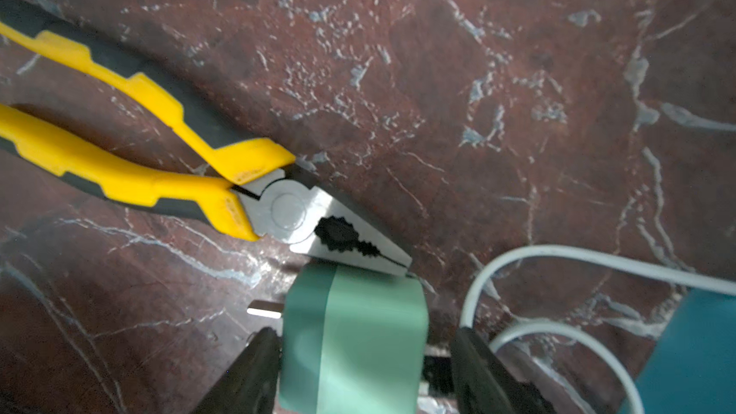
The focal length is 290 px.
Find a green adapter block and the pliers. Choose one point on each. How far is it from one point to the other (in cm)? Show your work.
Green adapter block: at (355, 314), depth ≈ 8.9 cm
Pliers: at (266, 199), depth ≈ 9.8 cm
Difference in the image plane ≈ 4.4 cm
Depth difference = 9.8 - 8.9 = 0.9 cm
Distance = sqrt(difference in the image plane^2 + depth difference^2) = sqrt(4.4^2 + 0.9^2) = 4.5 cm
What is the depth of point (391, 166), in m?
0.108
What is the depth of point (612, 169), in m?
0.100
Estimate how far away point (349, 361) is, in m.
0.090
